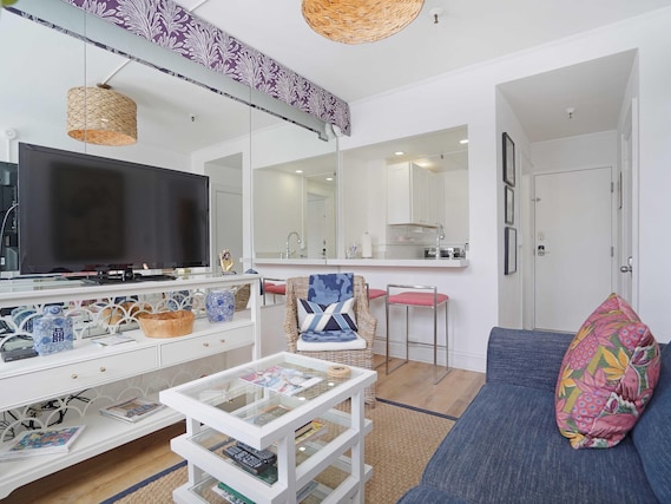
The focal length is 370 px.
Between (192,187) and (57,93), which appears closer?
(57,93)

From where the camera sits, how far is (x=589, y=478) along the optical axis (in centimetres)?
104

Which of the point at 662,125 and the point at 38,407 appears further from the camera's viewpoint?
the point at 662,125

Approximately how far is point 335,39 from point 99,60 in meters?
1.29

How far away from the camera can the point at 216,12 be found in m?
2.38

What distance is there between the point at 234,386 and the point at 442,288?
234cm

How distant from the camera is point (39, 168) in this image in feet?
5.52

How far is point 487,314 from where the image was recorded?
320 centimetres

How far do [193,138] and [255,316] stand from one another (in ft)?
4.09

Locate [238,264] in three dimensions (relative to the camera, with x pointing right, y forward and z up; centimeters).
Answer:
(-73, 278, -10)

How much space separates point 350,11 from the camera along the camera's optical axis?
1.85 m

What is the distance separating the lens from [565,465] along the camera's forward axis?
110cm

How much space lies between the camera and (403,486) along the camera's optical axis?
1657mm

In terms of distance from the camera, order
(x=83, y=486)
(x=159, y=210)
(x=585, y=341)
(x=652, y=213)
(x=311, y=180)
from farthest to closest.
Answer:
(x=311, y=180), (x=652, y=213), (x=159, y=210), (x=83, y=486), (x=585, y=341)

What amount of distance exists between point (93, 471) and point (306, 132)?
3065 mm

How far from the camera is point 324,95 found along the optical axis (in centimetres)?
355

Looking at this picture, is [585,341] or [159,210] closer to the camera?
[585,341]

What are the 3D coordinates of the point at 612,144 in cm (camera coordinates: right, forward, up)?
(323, 446, 125)

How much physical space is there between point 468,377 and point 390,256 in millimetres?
1969

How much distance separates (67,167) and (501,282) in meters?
3.20

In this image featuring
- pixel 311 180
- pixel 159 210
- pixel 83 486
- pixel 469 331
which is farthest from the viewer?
pixel 311 180

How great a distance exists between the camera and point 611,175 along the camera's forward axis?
450 cm

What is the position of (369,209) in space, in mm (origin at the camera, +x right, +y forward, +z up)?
(431, 4790, 542)
